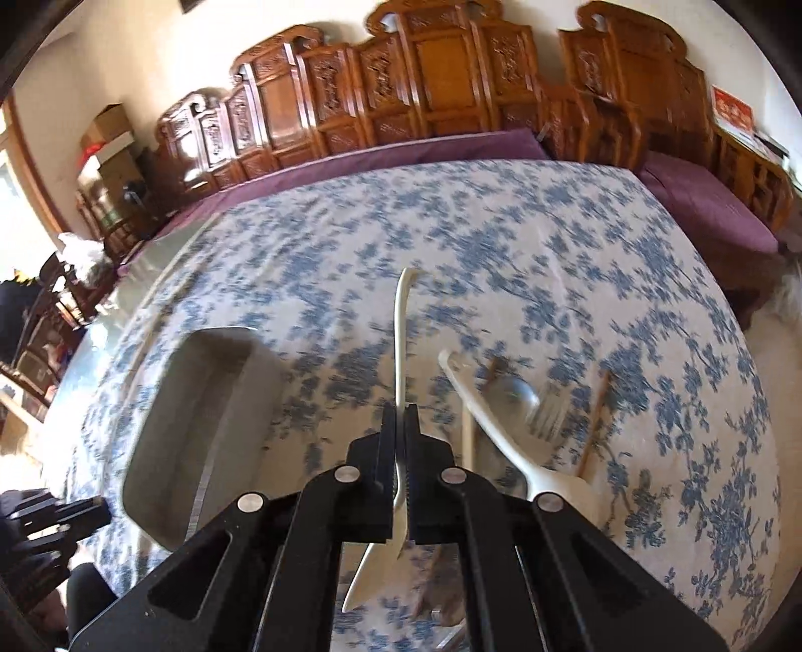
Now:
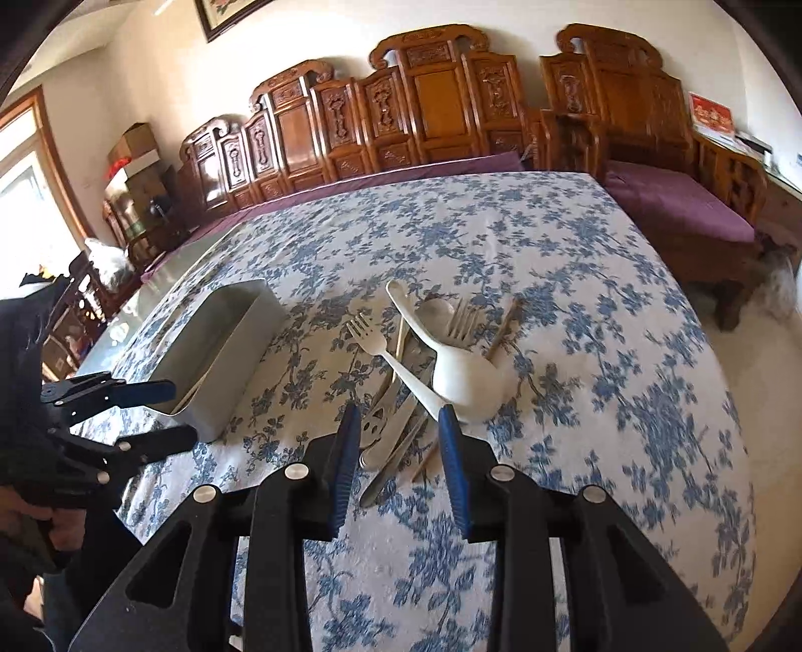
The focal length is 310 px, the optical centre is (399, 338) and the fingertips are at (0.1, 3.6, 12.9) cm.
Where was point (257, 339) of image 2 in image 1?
[256, 418]
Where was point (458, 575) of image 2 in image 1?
out of view
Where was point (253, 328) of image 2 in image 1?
[251, 405]
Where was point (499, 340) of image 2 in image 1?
[590, 439]
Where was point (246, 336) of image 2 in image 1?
[243, 417]
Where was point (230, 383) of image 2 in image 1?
[232, 482]
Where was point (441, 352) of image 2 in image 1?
[534, 477]
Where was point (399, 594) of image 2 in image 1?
out of view
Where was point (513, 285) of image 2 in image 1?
[596, 347]
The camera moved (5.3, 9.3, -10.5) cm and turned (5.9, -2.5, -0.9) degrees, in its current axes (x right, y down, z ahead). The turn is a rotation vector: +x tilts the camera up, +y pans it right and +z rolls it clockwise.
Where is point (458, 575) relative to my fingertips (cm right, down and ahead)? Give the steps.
Match in image 1: out of view, so can't triangulate
Estimated depth ≈ 14.9 cm
Right of the camera ≈ 3.7 cm
Down from the camera ≈ 14.8 cm
Offset = (right, down, depth) − fingertips = (3.7, 14.8, 14.9) − (0.1, 3.6, 12.9) = (3.6, 11.2, 2.0) cm
Between the fingers? no
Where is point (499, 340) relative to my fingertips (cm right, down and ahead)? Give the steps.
Match in image 1: (590, 439)
Lens distortion: too large to triangulate
Estimated depth ≈ 27.5 cm
Right of the camera ≈ 9.2 cm
Down from the camera ≈ 0.2 cm
Offset = (right, down, depth) − fingertips = (9.2, 0.2, 27.5) − (0.1, 3.6, 12.9) = (9.1, -3.4, 14.6) cm
Between the fingers? no
